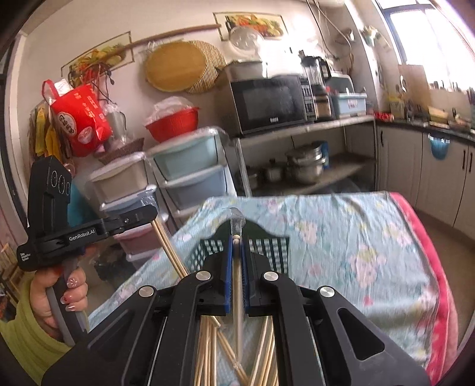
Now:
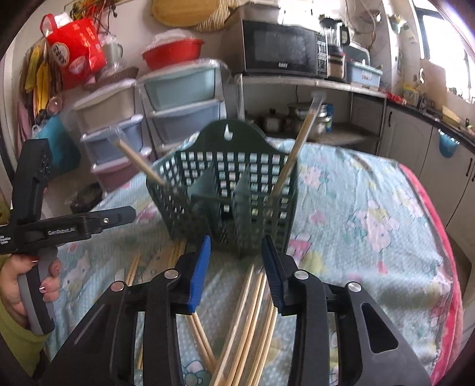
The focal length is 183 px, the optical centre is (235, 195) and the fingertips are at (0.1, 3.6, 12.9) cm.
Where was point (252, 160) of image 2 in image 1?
[258, 244]
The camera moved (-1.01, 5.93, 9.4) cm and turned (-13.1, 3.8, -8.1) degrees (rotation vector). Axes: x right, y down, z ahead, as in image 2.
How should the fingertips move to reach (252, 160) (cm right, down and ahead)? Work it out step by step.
In image 1: (258, 244)
Lens distortion: small
Without the rotation = (258, 244) rotated by (13.1, -3.8, 8.1) degrees = (241, 203)
Disparity in y = 203 - 160 = 43 px
Pixels from centre = 203 - 195 = 8 px
Depth = (focal length · move down - pixels from centre · move ahead) / disparity = (183 · 5.93 - 8 · 9.4) / 43 = (1085.19 - 75.2) / 43 = 1009.99 / 43 = 23.5 cm
Right of the camera = (x - centre x) · depth / focal length = (252 - 235) · 23.5 / 183 = 2.2 cm
Down from the camera = (y - centre y) · depth / focal length = (160 - 195) · 23.5 / 183 = -4.5 cm
From the fingertips = (right, down, depth) - fingertips = (2.2, -4.5, 23.5) - (0.1, 3.6, 12.9) = (2.1, -8.1, 10.6) cm
Between the fingers? no
